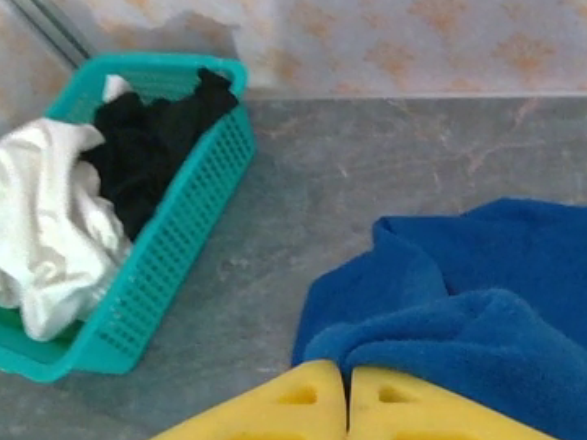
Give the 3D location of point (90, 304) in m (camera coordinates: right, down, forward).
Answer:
(-0.183, 0.075, 0.606)

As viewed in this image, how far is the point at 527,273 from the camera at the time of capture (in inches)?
20.30

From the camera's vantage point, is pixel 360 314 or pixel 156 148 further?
pixel 156 148

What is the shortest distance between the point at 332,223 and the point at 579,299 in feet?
0.80

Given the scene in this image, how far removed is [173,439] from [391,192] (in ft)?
1.85

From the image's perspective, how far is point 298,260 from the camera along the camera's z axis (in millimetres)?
628

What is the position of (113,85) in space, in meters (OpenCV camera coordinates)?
(-0.212, -0.160, 0.759)

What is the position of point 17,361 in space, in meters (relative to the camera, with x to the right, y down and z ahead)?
(-0.231, 0.117, 0.570)

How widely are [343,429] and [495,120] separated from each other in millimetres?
588

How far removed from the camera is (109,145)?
64.2cm

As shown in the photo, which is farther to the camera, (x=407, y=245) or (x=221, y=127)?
(x=221, y=127)

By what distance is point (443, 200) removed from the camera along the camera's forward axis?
592 mm

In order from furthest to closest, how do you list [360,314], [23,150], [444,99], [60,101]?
[60,101] > [444,99] > [23,150] > [360,314]

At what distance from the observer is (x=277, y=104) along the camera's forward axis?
2.503 feet

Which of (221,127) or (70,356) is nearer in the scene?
(70,356)

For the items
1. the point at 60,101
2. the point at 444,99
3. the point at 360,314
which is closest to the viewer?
the point at 360,314

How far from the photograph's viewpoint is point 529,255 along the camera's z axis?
0.52 metres

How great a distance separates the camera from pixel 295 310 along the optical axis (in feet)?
1.97

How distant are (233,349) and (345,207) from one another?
17.2cm

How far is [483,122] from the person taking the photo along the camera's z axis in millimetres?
619

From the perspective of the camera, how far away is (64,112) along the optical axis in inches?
30.26

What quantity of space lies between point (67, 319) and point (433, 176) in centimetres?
36.1

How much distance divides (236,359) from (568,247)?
309mm
